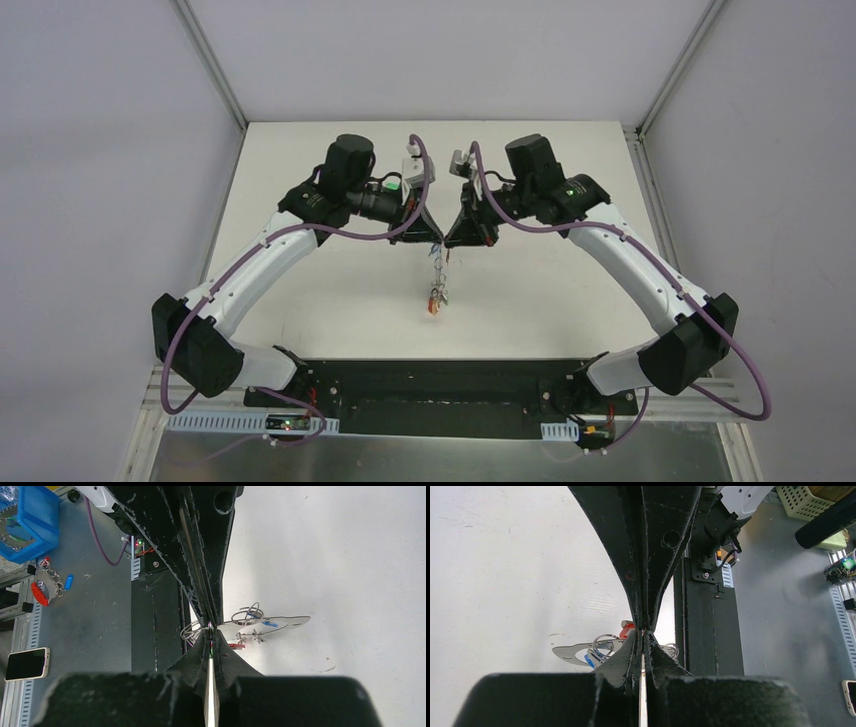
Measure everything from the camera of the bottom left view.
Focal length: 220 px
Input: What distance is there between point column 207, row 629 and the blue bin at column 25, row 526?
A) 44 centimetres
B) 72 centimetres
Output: B
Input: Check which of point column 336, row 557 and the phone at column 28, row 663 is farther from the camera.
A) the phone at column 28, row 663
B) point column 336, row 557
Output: A
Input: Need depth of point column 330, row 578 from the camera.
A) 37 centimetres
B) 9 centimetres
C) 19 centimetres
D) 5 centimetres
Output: A
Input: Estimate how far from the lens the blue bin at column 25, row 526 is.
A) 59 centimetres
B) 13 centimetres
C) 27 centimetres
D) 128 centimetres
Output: A
